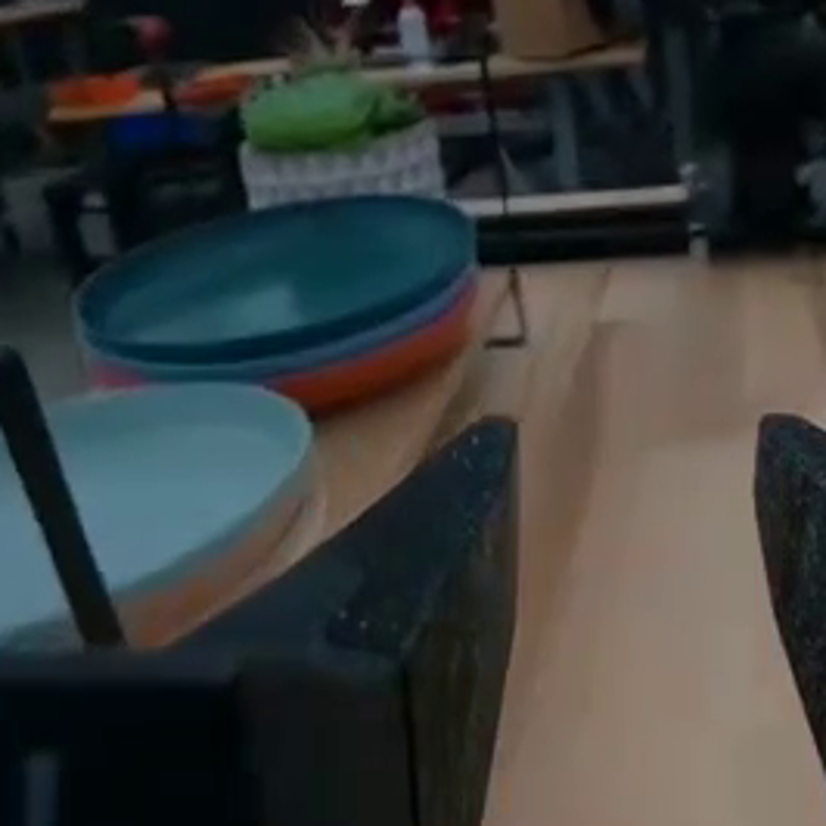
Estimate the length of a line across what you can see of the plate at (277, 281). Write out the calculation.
Physical size ≈ 19.0 cm
Opposite edges: (77, 321), (473, 241)
Apparent size = √((473 - 77)² + (321 - 241)²) = 404 px
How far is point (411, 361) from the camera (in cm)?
46.0
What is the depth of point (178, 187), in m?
2.953
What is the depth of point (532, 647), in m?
0.353
